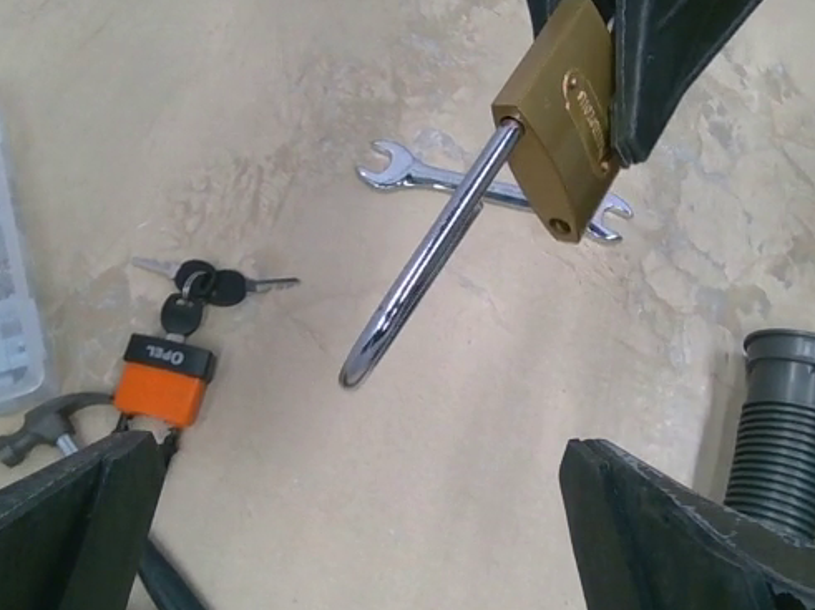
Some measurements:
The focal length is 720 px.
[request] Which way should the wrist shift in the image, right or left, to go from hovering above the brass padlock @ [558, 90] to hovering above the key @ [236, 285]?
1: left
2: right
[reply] 1
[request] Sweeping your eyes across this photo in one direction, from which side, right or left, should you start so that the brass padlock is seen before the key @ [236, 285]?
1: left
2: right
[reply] 2
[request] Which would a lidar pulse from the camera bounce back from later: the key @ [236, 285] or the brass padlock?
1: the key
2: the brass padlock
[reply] 1
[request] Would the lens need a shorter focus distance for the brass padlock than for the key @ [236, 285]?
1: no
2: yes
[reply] 2
